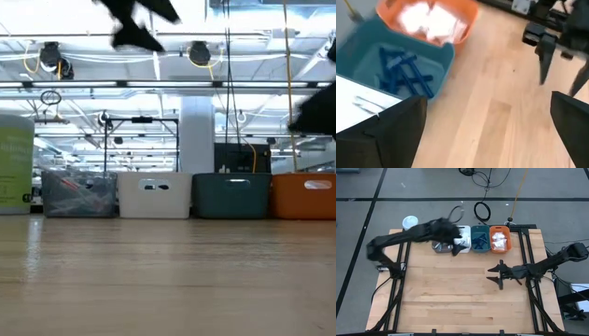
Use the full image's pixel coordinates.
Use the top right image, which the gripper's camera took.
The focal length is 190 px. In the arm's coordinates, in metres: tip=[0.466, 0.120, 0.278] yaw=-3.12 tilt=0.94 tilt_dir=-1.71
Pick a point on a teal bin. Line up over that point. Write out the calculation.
Teal bin: pixel (369, 37)
Going straight down, the gripper lands at: (443, 158)
Offset right in the picture ≈ -0.171 m
Offset up in the picture ≈ 0.217 m
Picture right, in the arm's axes = (cos(yaw), sin(yaw)) = (cos(-3.12), sin(-3.12)) = (-1.000, -0.022)
Picture up, in the arm's axes = (-sin(yaw), cos(yaw)) = (0.022, -1.000)
Move = offset right × picture right + offset up × picture up = -0.171 × (-1.000, -0.022) + 0.217 × (0.022, -1.000) = (0.176, -0.213) m
New position = tip + move = (0.466, 0.120) + (0.176, -0.213) = (0.642, -0.093) m
Length of the move = √(0.176² + (-0.213)²) = 0.276 m
Already lined up (within 0.02 m)? 0.276 ≥ 0.02, so no
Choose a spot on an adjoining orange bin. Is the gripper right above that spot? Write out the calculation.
Adjoining orange bin: pixel (464, 27)
Going straight down, the gripper lands at: (443, 158)
Offset right in the picture ≈ 0.023 m
Offset up in the picture ≈ 0.265 m
Picture right, in the arm's axes = (cos(yaw), sin(yaw)) = (cos(-3.12), sin(-3.12)) = (-1.000, -0.022)
Picture up, in the arm's axes = (-sin(yaw), cos(yaw)) = (0.022, -1.000)
Move = offset right × picture right + offset up × picture up = 0.023 × (-1.000, -0.022) + 0.265 × (0.022, -1.000) = (-0.017, -0.266) m
New position = tip + move = (0.466, 0.120) + (-0.017, -0.266) = (0.449, -0.146) m
Length of the move = √((-0.017)² + (-0.266)²) = 0.267 m
Lined up (within 0.02 m)? 0.267 ≥ 0.02, so no
